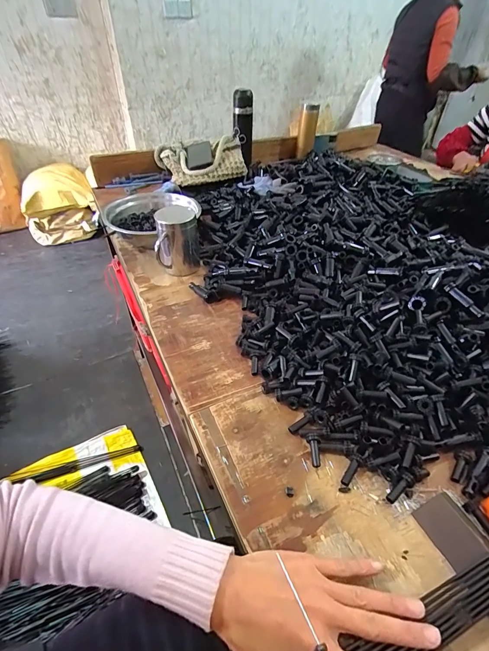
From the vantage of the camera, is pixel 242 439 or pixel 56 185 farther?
pixel 56 185

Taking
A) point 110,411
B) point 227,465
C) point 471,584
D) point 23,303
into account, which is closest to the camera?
point 471,584

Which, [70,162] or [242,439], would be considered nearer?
[242,439]

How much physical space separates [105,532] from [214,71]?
2.800 meters

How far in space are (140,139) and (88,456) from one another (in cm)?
207.5

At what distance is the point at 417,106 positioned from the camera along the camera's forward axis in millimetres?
1761

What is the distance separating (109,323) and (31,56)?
5.809 feet

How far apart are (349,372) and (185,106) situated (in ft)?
8.021

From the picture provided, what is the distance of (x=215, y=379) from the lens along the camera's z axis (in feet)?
1.639

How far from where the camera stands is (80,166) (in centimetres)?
231.1

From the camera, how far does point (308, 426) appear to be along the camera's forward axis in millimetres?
437

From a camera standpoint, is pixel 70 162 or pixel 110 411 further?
pixel 70 162

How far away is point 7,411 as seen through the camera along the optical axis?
126.3 centimetres

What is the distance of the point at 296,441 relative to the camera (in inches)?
16.83

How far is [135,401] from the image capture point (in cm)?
129.2

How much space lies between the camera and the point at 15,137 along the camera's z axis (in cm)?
211.9

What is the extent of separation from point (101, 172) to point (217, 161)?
36.4 cm

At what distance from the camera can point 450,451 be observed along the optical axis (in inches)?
16.31

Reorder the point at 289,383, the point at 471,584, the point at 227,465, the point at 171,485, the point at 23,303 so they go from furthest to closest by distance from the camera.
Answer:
the point at 23,303 > the point at 171,485 > the point at 289,383 > the point at 227,465 > the point at 471,584

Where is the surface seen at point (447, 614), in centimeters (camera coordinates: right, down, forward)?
(17.5, 24.9, 28.9)

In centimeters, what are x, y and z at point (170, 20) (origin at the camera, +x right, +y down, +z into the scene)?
(-45.7, -189.4, 207.6)

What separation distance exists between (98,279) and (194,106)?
4.778ft

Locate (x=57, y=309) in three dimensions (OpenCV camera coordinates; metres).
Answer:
(-0.959, -0.083, 1.717)
